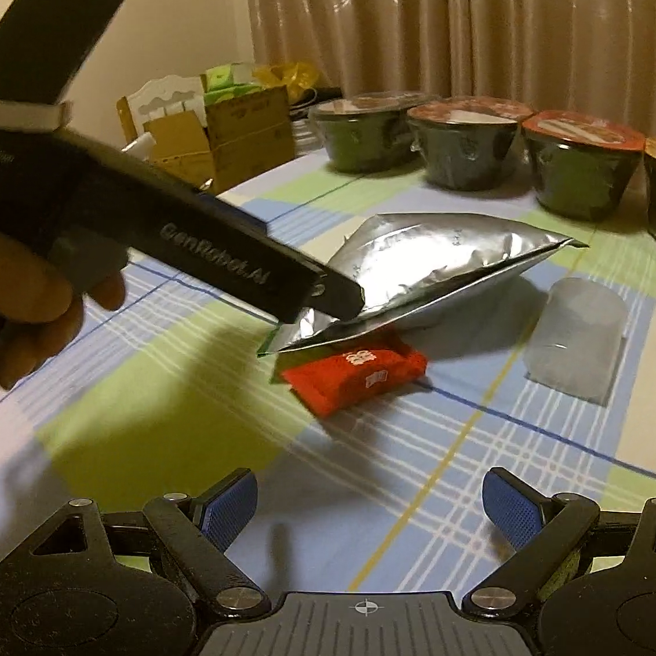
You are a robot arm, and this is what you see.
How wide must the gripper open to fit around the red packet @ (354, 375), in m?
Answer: ~0.029 meters
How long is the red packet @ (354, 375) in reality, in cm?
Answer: ~6.9 centimeters
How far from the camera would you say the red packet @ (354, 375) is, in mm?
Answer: ~214 millimeters
